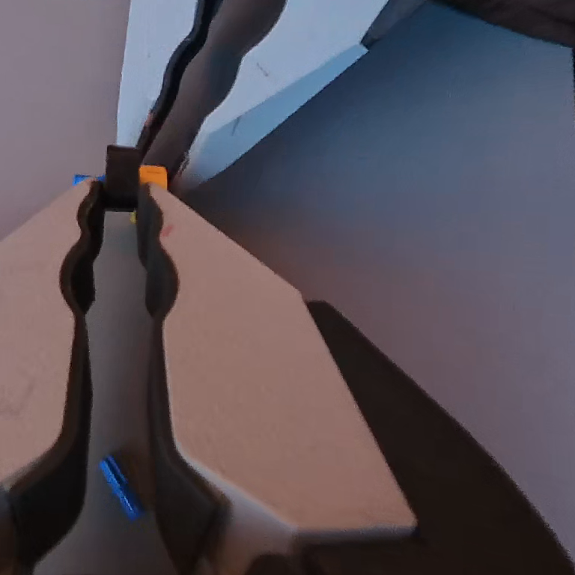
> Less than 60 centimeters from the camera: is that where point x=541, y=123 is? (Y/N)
Y
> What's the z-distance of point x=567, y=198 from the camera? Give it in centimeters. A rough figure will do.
That's 26 centimeters.
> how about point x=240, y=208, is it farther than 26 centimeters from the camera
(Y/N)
N
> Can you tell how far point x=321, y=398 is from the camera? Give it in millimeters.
I'd estimate 84 millimeters.
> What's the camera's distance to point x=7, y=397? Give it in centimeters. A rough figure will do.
That's 7 centimeters.
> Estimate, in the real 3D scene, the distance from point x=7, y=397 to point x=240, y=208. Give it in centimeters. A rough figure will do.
They're about 13 centimeters apart.
